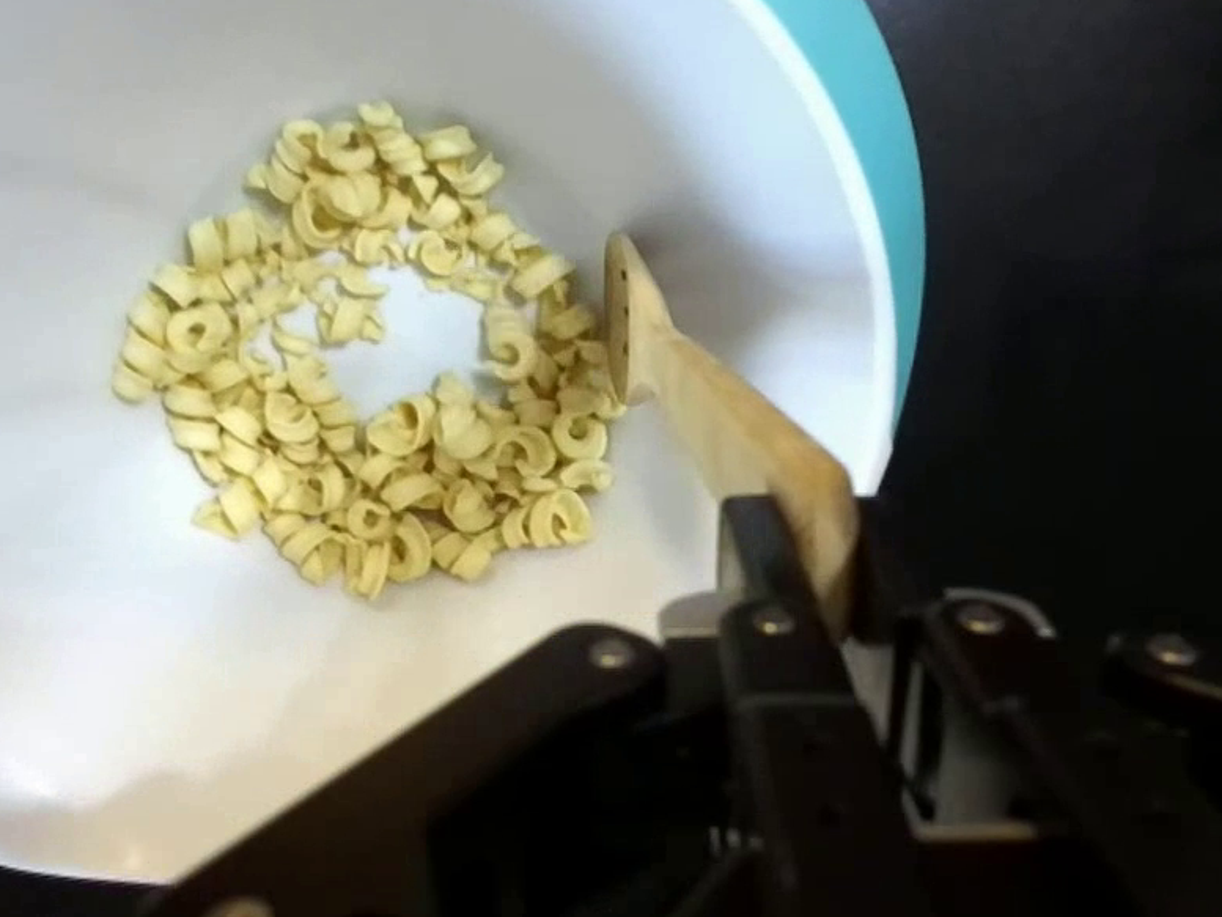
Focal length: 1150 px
Q: width check, the pasta at (x=389, y=499) vs 21 cm: is it wider
A: No
Q: Between the wooden spoon and the pasta at (x=389, y=499), which is nearer the lens? Reply in plain English.
A: The wooden spoon is the nearer one.
Q: If I'm looking through this camera, how far away is the white bowl? (in centimetres) Reply in plain English.
A: Around 37 cm.
